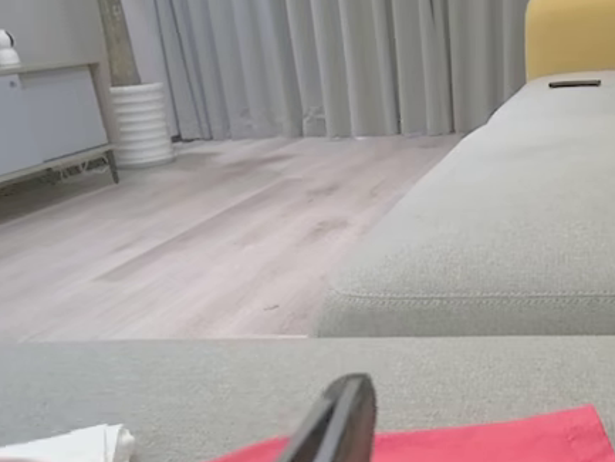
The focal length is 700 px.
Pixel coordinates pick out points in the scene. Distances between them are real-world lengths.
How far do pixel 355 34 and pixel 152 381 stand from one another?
145.85 inches

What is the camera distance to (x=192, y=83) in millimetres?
4401

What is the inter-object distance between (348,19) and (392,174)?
133.4 cm

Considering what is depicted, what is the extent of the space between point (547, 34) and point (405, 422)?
273.2 cm

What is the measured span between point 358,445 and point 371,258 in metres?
0.656

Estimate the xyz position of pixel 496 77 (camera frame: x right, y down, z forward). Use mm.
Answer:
(992, -828, 3754)

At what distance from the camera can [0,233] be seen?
2708mm

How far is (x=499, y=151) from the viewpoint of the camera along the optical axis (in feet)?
3.698

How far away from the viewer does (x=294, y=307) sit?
5.311 feet

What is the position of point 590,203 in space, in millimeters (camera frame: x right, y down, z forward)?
(317, -37, 765)

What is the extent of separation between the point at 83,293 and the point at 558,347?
1666mm

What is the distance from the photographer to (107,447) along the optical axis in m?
0.353

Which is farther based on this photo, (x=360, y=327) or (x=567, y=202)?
(x=567, y=202)

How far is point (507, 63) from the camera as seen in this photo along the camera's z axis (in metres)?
3.710

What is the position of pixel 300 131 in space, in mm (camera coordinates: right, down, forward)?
(-20, -555, 4246)

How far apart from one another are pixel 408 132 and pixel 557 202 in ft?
10.717

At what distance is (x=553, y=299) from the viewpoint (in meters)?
0.616

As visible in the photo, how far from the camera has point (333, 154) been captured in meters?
3.572

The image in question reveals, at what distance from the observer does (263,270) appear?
1928mm
